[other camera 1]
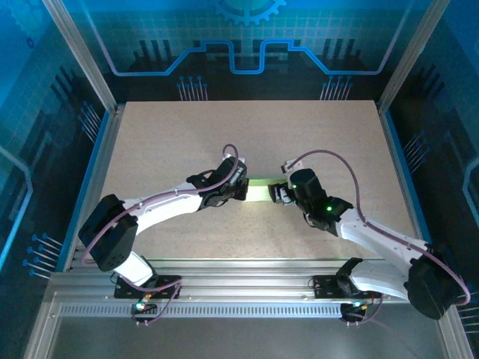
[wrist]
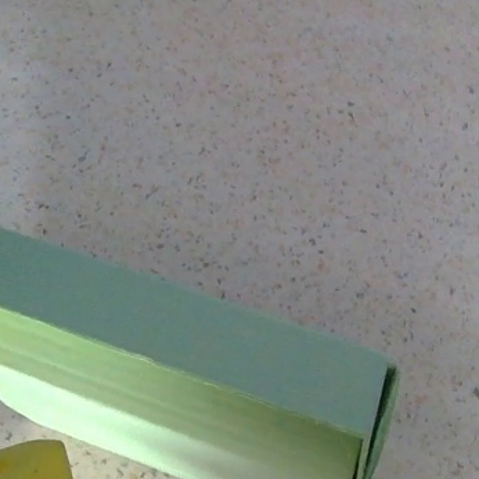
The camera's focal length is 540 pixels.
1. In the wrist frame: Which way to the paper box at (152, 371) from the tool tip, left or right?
Left
